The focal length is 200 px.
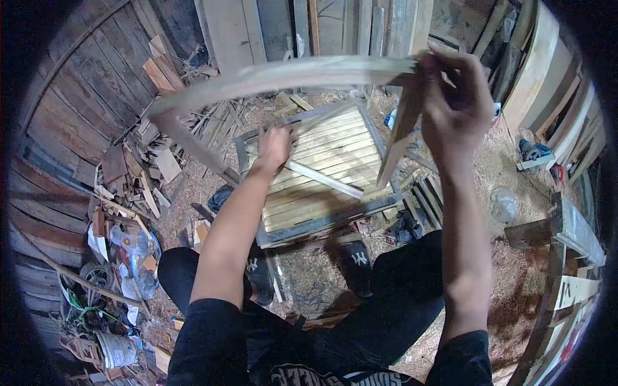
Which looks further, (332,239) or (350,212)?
(332,239)

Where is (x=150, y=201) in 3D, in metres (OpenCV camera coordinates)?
(-1.022, 0.014, 0.946)

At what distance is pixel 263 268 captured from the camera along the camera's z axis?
29.37 inches

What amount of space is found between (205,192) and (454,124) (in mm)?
1064

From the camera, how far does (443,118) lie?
140 mm

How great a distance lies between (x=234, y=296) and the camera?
0.243 meters

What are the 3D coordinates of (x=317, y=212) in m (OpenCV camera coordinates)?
(0.014, 0.033, 0.495)

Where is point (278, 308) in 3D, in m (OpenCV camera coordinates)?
(-0.141, 0.465, 0.743)

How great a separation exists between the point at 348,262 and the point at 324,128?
49.8cm

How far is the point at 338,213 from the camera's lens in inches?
19.29

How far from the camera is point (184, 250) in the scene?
1.289 feet

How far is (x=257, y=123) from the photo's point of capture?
100.6 centimetres

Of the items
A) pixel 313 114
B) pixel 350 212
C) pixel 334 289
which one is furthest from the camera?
pixel 334 289

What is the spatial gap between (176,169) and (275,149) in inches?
36.39

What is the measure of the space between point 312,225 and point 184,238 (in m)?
0.816

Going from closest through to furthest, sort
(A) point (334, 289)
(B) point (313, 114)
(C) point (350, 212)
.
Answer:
(C) point (350, 212) → (B) point (313, 114) → (A) point (334, 289)

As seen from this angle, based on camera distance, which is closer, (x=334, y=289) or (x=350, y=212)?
(x=350, y=212)

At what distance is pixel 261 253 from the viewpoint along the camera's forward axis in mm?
762

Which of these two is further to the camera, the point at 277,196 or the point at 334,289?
the point at 334,289

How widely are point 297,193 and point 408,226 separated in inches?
18.98

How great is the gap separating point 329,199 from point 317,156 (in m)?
0.124

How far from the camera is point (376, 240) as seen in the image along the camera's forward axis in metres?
0.774

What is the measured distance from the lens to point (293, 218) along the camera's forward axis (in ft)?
1.624
